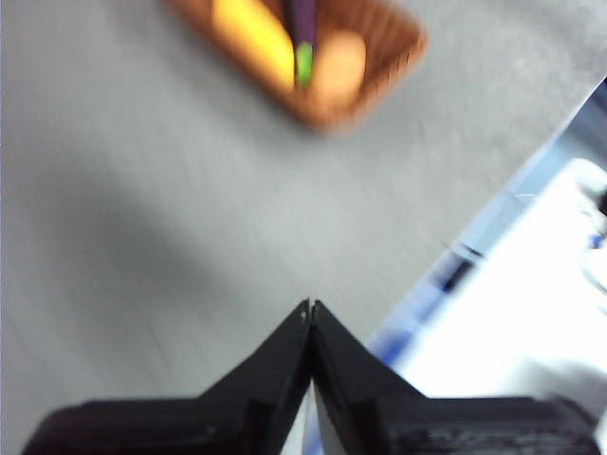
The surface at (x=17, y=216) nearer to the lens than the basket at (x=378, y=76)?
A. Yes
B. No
A. Yes
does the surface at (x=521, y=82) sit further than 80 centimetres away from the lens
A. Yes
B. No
B. No
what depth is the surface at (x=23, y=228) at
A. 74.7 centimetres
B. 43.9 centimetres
B. 43.9 centimetres
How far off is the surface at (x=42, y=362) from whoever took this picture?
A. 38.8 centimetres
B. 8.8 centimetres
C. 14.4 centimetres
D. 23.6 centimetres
A. 38.8 centimetres
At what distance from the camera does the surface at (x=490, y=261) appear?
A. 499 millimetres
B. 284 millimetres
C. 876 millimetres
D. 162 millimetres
A. 499 millimetres
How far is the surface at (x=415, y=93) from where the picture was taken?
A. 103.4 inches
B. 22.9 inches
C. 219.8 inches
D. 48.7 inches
B. 22.9 inches
